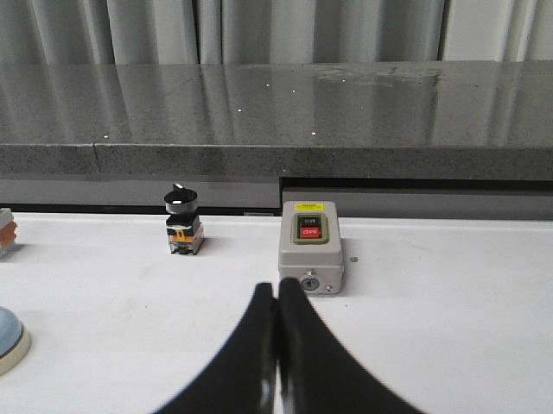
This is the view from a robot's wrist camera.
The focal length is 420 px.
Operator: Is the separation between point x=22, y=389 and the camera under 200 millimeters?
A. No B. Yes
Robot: A
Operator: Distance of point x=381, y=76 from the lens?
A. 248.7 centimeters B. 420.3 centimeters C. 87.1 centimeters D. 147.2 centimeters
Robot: C
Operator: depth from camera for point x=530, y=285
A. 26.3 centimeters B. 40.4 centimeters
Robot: B
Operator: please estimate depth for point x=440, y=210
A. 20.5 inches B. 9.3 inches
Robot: A
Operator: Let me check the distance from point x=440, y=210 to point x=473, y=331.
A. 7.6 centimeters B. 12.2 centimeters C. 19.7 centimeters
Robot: C
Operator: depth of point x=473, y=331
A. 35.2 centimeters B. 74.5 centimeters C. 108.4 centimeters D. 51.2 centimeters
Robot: A
